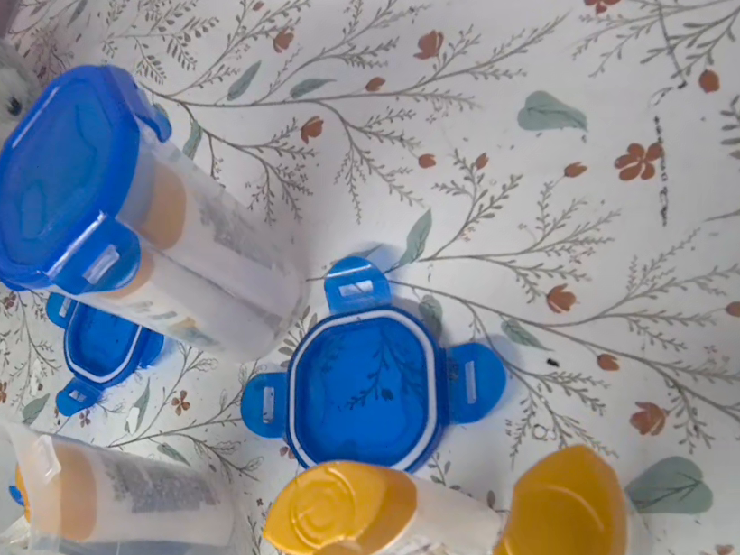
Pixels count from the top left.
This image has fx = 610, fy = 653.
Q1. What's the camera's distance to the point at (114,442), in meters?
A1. 0.360 meters

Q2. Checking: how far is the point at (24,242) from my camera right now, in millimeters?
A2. 218 millimeters

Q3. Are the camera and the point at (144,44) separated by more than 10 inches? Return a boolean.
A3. true

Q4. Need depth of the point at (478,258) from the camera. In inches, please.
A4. 11.9 inches

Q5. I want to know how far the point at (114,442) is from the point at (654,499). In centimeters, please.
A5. 29.4 centimeters

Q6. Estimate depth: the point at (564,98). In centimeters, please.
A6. 31.4 centimeters

